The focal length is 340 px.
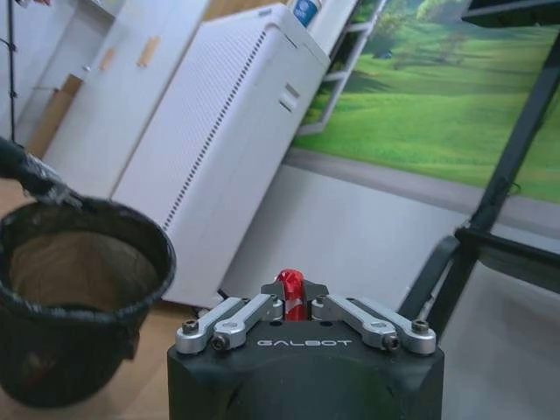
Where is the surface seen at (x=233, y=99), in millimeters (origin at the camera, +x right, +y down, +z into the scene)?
(-128, -348, 1047)

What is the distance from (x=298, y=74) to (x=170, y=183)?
1.849 feet

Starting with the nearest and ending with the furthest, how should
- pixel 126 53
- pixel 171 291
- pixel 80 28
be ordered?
pixel 171 291 < pixel 126 53 < pixel 80 28

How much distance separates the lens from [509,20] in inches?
33.09

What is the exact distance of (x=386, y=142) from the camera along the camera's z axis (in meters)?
1.206

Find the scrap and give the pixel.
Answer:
(290, 285)

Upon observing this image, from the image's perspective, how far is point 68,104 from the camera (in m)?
2.530

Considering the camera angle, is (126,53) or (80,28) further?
(80,28)

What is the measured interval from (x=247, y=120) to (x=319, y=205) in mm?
433

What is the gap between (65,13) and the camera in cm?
269.2

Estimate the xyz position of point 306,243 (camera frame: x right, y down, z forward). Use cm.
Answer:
(11.8, 11.5, 128.8)

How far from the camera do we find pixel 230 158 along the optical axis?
3.553 ft

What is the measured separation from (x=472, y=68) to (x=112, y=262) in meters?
1.171

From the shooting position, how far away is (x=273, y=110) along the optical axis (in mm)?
1133

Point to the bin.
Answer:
(80, 306)

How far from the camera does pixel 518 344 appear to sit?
779 millimetres

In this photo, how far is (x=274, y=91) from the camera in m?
1.113

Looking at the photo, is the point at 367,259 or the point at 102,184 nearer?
the point at 367,259

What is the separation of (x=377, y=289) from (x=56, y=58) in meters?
3.069
